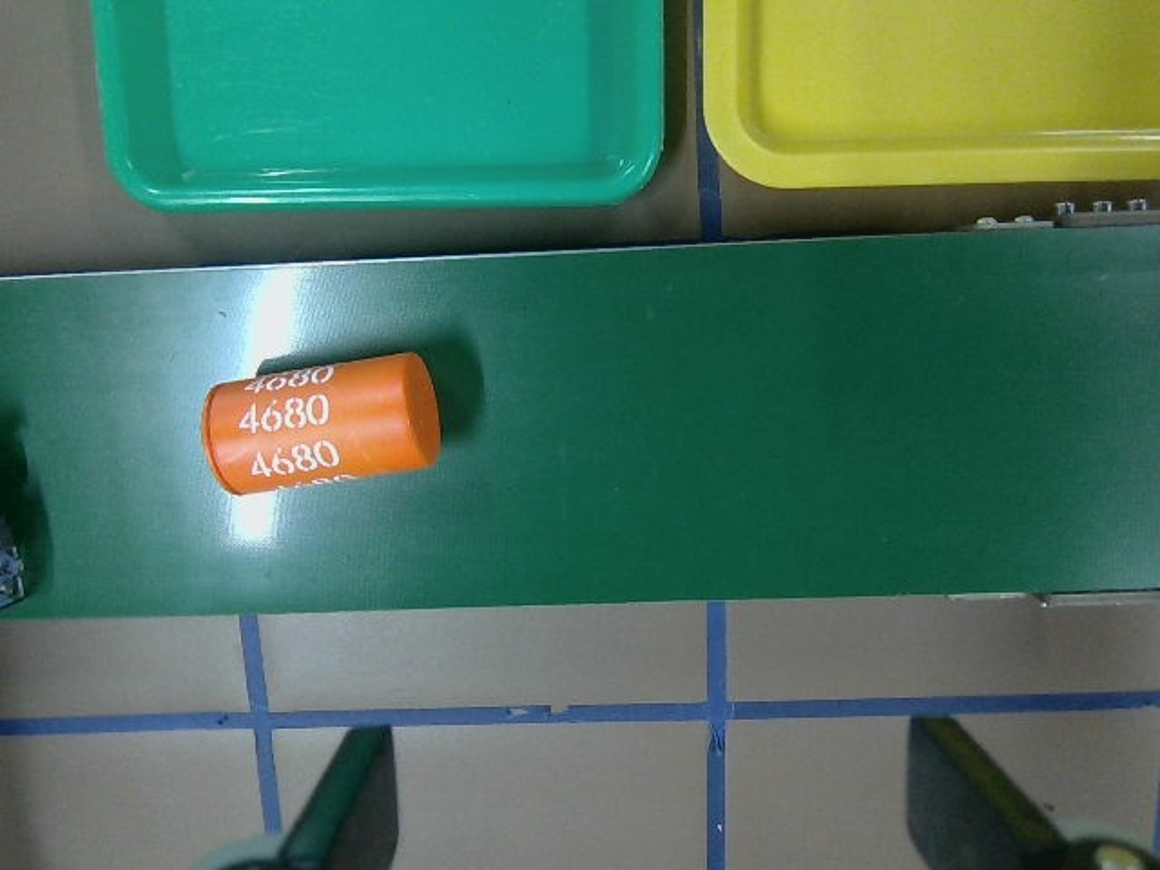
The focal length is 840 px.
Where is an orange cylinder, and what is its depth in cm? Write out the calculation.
Location: (345, 421)
Opposite edges: (203, 443), (436, 407)
Size in the image = √((436 − 203)² + (443 − 407)²) = 236 px
Real size ≈ 9.1 cm
Distance from the camera = focal length × real size ÷ size in the image = 840 × 9.1 ÷ 236 = 32.4 cm
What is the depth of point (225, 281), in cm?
34.6
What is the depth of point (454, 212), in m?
0.401
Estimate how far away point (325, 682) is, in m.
0.450
